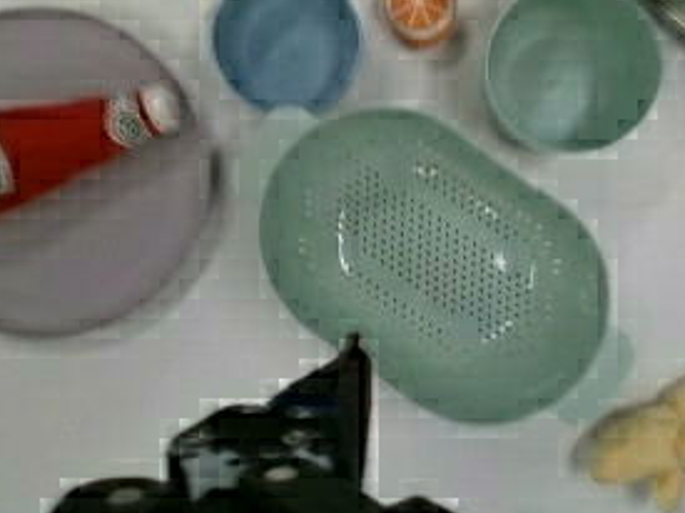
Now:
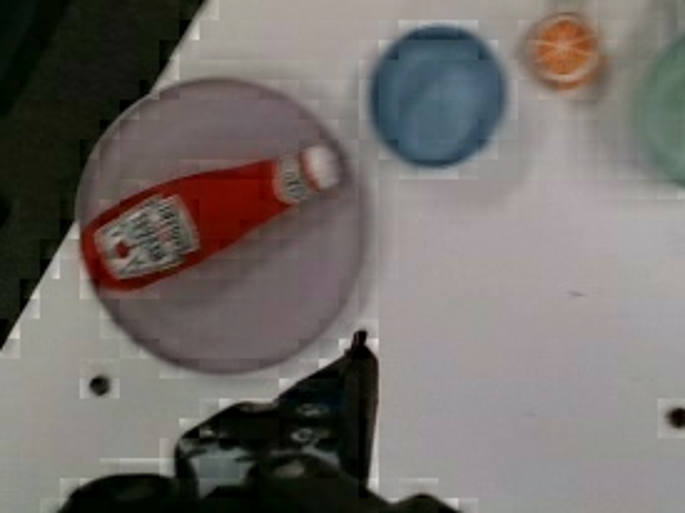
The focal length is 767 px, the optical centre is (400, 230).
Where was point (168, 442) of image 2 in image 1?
hidden
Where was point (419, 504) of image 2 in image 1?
on the gripper
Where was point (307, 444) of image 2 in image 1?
on the gripper
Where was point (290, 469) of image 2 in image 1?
on the gripper
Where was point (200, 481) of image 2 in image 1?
on the gripper
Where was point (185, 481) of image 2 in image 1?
on the gripper
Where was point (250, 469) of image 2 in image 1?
on the gripper
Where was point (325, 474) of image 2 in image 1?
on the gripper
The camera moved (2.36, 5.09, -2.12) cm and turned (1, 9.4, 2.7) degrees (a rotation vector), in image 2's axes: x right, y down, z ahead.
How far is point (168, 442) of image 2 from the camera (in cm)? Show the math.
Same point in image 1: hidden, so can't triangulate
Estimated depth ≈ 60.5 cm
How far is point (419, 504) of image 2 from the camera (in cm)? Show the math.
Same point in image 1: it moves with the camera, so can't triangulate
Estimated depth ≈ 8.8 cm
